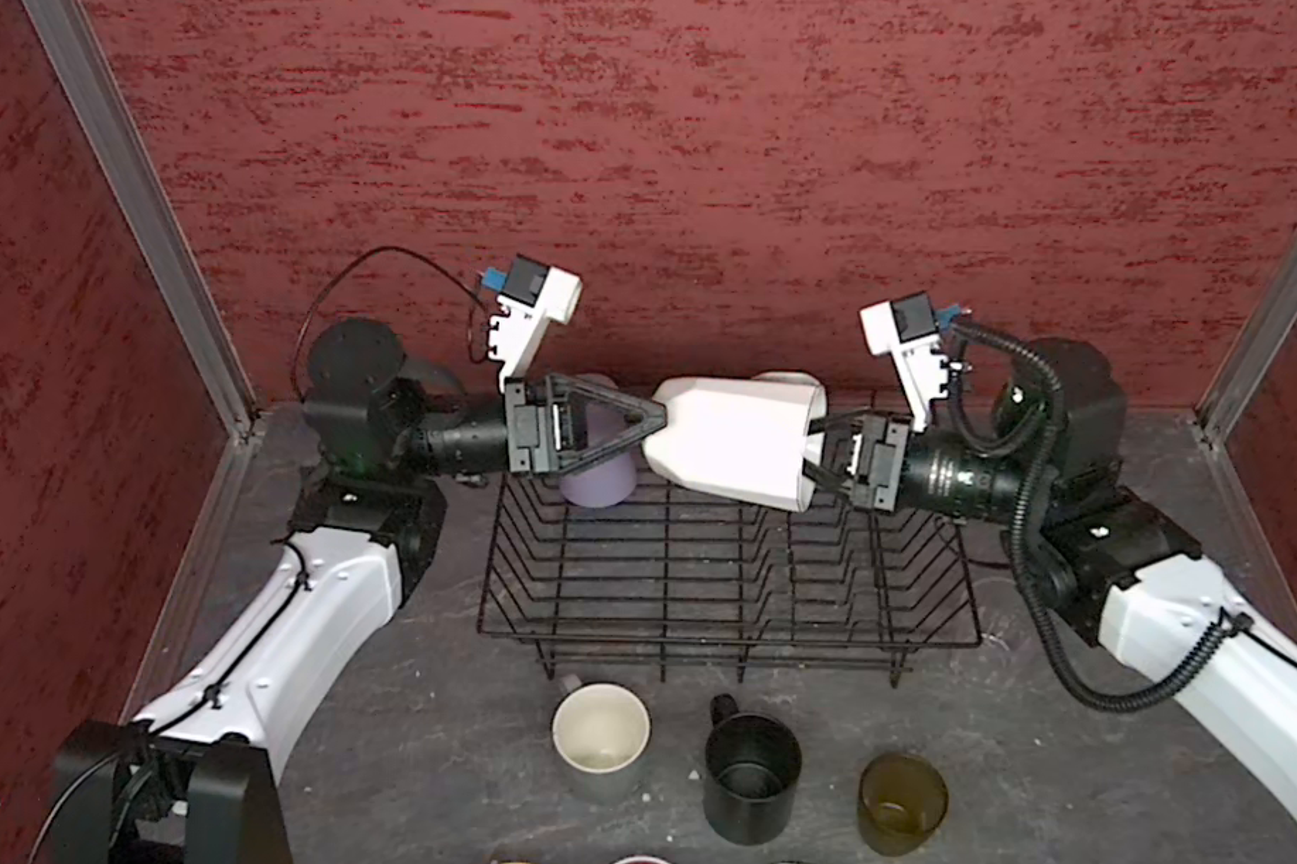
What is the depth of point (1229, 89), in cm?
96.2
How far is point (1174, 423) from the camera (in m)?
1.24
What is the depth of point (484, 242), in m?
1.09
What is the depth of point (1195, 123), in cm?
98.9
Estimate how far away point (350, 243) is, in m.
1.08
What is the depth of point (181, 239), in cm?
108.5
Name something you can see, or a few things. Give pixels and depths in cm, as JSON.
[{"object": "black mug", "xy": [751, 762], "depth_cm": 90.9}, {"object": "white mug grey outside", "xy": [596, 726], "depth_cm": 90.2}]
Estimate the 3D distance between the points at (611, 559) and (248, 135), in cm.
55.0
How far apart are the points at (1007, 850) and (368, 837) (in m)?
0.56
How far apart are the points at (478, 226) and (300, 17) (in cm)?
24.9
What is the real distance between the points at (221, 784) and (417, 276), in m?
0.78
